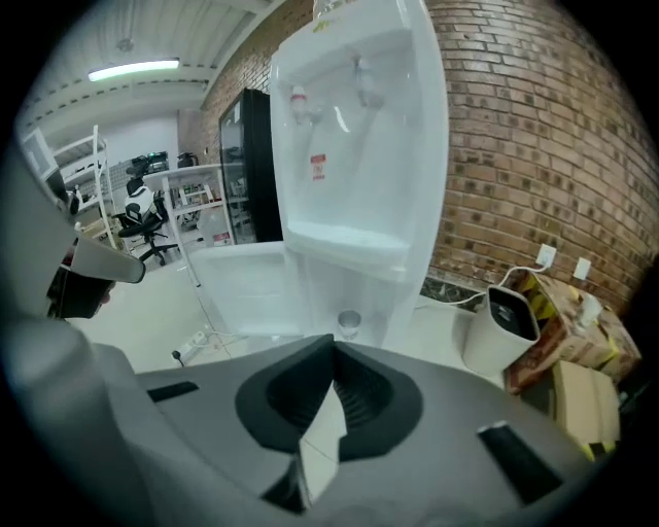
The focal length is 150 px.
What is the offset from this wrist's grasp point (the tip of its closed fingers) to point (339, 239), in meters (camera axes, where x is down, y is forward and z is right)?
(-0.087, 0.124, 0.020)

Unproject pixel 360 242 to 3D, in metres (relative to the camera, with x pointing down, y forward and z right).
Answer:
(-0.027, 0.216, 0.043)

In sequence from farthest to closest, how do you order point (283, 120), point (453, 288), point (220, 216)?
point (220, 216), point (453, 288), point (283, 120)

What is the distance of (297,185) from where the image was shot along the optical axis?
10.96 inches

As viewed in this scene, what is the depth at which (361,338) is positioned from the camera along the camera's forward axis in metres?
0.41

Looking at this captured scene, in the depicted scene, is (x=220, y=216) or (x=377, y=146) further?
(x=220, y=216)

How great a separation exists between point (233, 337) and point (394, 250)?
26.16 inches

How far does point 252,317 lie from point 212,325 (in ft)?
1.00

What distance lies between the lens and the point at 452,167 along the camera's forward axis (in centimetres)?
45.4

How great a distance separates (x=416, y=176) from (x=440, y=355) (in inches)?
23.38

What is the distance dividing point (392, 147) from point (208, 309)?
94.7 cm

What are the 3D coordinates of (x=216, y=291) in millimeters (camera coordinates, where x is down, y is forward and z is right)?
(90, 399, -339)

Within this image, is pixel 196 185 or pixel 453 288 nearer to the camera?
pixel 453 288

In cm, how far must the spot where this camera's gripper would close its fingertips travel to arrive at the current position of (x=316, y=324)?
41.5

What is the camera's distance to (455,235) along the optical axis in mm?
546

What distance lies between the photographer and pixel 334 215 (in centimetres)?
26.6

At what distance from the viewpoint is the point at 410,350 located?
47.7 centimetres

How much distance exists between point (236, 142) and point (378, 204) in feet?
2.60

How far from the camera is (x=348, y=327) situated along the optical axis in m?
0.42

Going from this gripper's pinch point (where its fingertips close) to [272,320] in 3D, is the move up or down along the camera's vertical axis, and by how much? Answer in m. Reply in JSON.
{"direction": "down", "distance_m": 0.146}

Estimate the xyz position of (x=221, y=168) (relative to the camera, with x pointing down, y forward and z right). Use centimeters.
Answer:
(-56.6, 74.1, -65.6)

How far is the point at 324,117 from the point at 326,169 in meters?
0.08

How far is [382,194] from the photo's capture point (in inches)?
7.93

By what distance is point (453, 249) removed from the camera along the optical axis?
571mm

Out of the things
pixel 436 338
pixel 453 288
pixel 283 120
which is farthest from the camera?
pixel 453 288

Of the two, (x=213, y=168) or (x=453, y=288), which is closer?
(x=453, y=288)

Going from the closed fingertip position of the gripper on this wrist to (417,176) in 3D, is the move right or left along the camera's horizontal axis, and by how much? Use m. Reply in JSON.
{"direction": "right", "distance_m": 0.108}
